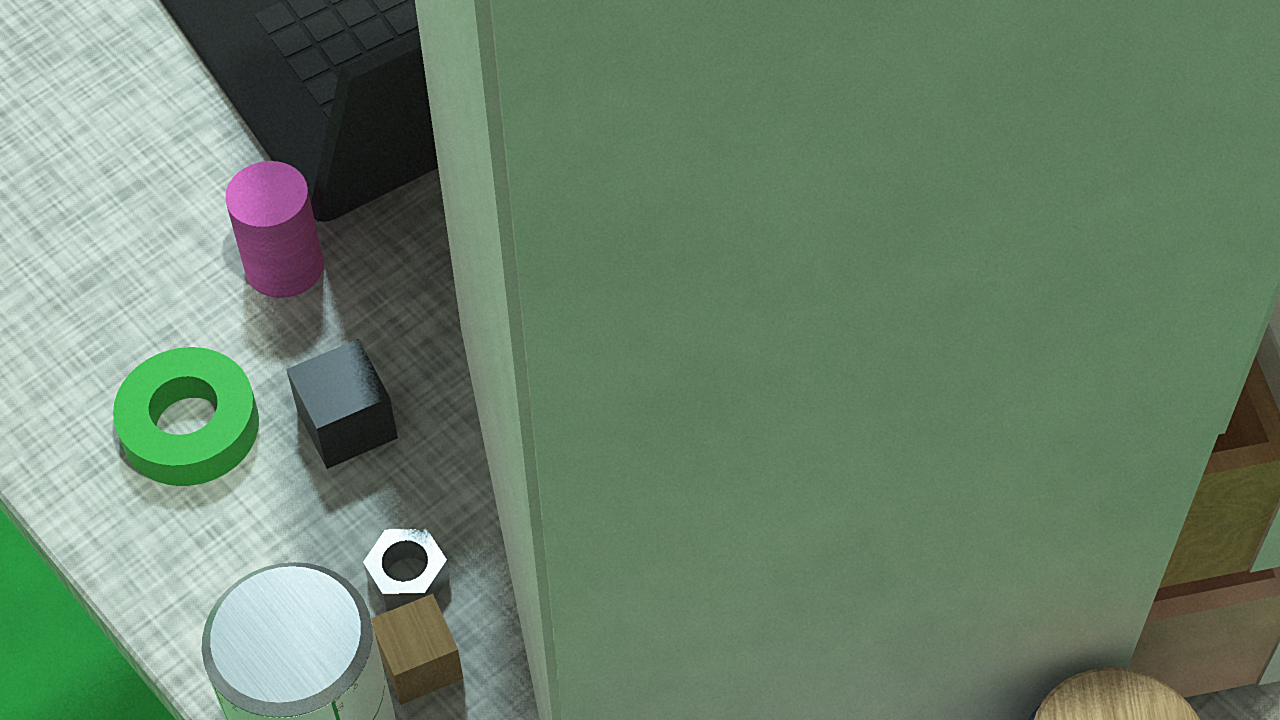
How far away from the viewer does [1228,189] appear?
2.063ft

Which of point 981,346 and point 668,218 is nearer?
point 668,218

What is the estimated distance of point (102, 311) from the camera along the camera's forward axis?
3.625 feet

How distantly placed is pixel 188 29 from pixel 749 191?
2.209ft

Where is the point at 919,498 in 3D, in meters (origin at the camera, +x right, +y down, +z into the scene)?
(0.092, 0.045, 0.743)

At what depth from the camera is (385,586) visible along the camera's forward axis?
1002mm

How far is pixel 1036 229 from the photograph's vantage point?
62.5cm

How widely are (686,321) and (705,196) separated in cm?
5.6

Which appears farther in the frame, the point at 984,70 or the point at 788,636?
the point at 788,636

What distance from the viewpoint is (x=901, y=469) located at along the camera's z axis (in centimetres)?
72.4

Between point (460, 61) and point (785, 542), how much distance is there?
0.704 feet

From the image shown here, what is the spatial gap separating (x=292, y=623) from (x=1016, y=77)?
16.60 inches

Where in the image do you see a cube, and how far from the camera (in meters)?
[342, 403], 1.032 meters

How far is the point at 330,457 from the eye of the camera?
1048 millimetres

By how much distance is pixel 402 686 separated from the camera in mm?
976

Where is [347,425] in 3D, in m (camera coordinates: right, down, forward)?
(-0.133, 0.030, 1.034)

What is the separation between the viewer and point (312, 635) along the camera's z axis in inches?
34.38

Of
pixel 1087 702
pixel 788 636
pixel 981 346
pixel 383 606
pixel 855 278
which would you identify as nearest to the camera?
pixel 855 278
